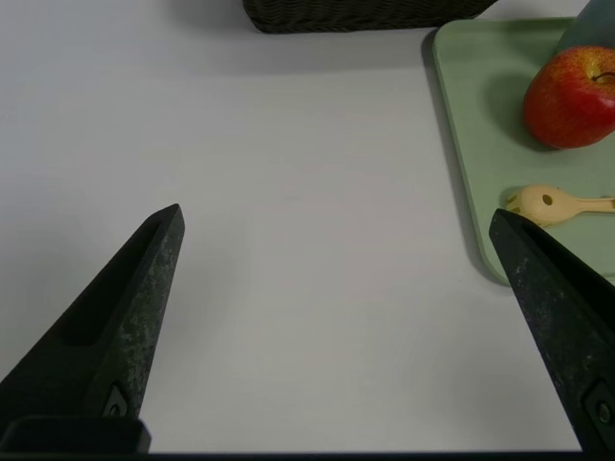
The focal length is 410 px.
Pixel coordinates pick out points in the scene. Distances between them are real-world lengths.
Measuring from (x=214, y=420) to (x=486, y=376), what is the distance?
19.9 cm

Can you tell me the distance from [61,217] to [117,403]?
0.302 meters

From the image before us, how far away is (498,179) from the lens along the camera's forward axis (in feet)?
1.180

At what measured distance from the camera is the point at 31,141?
35.1 cm

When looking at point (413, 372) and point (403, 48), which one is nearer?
point (413, 372)

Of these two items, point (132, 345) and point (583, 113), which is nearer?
point (132, 345)

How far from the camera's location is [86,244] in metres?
0.322

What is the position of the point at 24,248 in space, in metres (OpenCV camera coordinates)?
(-0.222, 0.014, 0.318)

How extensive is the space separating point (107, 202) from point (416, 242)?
0.254 metres

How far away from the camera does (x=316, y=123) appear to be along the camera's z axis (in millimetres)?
371

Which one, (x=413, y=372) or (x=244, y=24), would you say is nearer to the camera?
(x=413, y=372)

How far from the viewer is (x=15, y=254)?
316 mm

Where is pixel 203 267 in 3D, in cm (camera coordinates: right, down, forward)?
(-8.1, 2.9, 32.1)

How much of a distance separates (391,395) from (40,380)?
0.269 m

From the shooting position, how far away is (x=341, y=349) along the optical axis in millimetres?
306

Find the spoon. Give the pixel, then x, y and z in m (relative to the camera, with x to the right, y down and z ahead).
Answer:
(599, 204), at (0.247, -0.022, 0.349)

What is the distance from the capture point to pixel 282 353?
0.302m

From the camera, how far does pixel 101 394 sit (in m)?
0.070
